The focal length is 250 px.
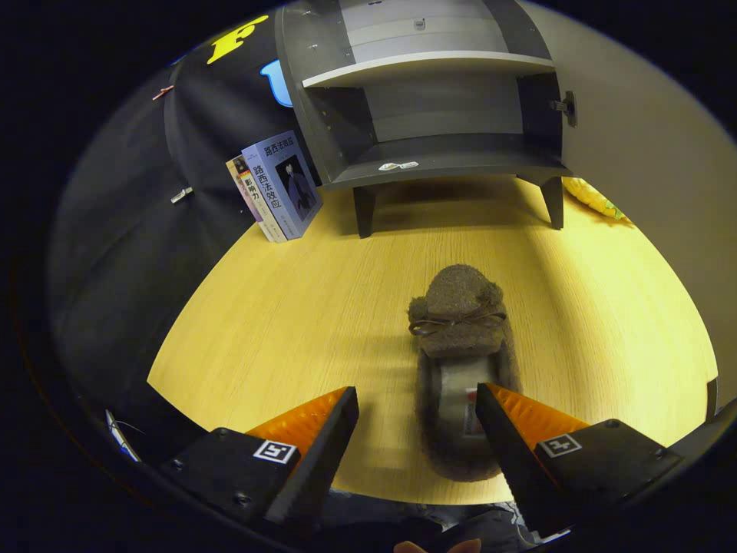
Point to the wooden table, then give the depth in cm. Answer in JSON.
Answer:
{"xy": [287, 322], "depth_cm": 33.0}

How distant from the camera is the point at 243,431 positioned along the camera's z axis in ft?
0.700

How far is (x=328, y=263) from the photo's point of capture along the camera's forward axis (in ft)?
1.353

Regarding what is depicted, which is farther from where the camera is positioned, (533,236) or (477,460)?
(533,236)

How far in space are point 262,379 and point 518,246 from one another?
0.402m

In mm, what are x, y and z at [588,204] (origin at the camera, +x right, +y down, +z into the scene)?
(402, -167, 320)

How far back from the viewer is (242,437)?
0.233 feet

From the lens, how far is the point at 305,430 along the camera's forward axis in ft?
0.298

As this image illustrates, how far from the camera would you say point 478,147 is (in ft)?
1.132

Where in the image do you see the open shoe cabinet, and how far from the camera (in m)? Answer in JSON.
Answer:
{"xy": [425, 107], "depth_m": 0.440}

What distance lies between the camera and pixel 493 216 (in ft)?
1.268

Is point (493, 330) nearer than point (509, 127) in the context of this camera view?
Yes

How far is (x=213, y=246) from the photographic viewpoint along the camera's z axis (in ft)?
2.792

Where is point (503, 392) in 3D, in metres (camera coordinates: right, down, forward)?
(0.073, 0.075, 0.112)

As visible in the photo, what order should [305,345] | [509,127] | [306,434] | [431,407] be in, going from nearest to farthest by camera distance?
[306,434] < [431,407] < [305,345] < [509,127]

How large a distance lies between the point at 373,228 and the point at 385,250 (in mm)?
88

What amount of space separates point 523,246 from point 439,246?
126 mm

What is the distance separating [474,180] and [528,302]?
1.393 feet

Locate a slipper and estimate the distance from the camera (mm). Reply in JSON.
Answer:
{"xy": [460, 338], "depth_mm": 172}

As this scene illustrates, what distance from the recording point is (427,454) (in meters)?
0.154
